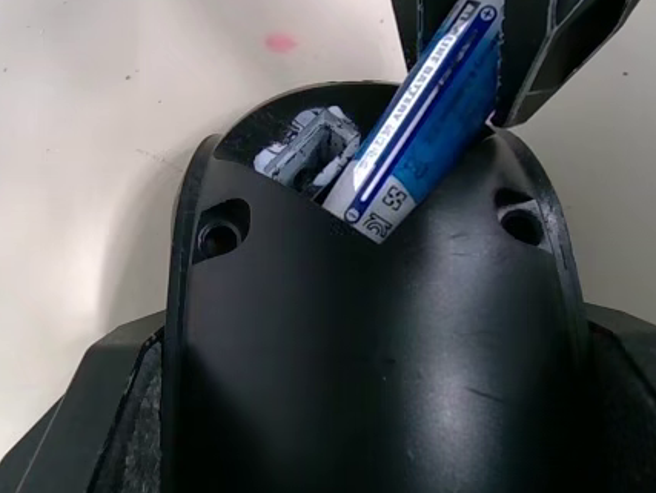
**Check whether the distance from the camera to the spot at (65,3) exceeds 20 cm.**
nope

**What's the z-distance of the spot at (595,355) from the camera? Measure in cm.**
approximately 8.3 cm

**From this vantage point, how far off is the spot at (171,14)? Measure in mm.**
approximately 138 mm

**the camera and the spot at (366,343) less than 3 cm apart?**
nope

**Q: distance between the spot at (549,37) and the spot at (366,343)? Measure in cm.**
approximately 4.7 cm

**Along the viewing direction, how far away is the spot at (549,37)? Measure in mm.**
approximately 79 mm

